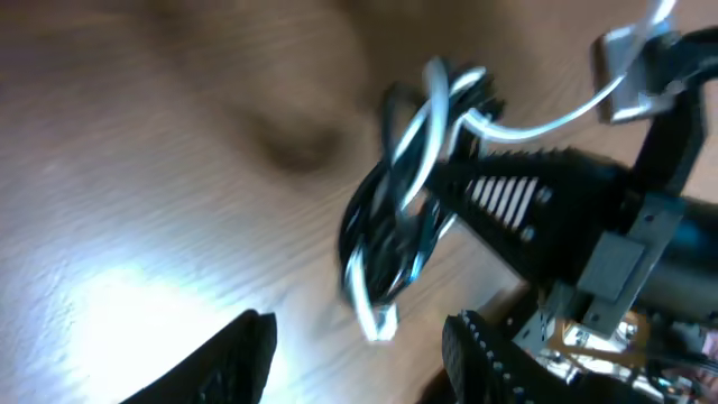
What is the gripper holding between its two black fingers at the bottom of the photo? Nothing
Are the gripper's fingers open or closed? Open
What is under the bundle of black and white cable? A brown wooden surface is under the cable bundle.
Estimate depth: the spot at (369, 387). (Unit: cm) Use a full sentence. From the viewpoint of this photo, the spot at (369, 387) is 32.3 centimetres away.
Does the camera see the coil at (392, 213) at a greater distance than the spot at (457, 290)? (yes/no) no
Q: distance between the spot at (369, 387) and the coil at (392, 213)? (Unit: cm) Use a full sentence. The direct distance between the spot at (369, 387) and the coil at (392, 213) works out to 21.7 centimetres.
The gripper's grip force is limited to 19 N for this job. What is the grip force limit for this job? 19 N
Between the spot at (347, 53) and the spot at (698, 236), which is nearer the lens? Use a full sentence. Looking at the spot at (698, 236) and the spot at (347, 53), the camera sits closer to the spot at (698, 236).
